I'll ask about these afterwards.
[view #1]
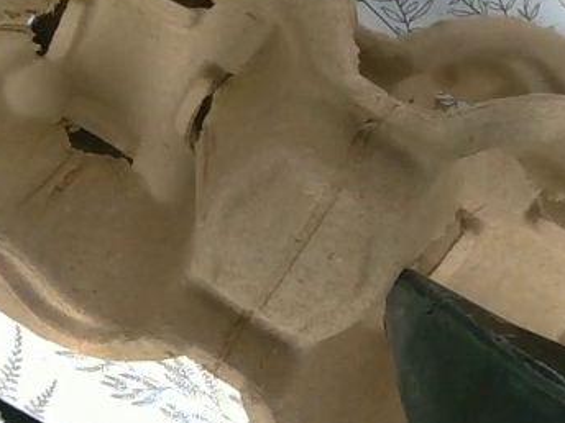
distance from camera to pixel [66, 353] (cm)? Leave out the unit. 28.6
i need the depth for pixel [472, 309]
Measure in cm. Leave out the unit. 12.2
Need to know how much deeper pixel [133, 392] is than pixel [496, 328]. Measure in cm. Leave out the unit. 17.7
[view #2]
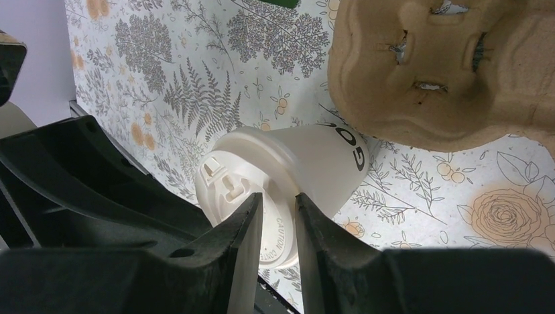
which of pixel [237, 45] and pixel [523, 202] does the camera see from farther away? pixel [237, 45]
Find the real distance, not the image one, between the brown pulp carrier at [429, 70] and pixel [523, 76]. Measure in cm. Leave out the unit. 6.4
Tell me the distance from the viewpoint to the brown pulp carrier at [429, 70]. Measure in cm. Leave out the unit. 18.9
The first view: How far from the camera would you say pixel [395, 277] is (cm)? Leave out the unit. 14.7
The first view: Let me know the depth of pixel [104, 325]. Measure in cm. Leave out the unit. 14.7
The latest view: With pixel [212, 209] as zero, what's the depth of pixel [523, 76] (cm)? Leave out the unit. -6.2
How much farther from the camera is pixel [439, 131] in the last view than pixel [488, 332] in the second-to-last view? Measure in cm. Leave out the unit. 4.8
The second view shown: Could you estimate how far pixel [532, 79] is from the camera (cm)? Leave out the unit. 12.7
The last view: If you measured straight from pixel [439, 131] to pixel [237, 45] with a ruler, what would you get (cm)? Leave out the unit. 21.8
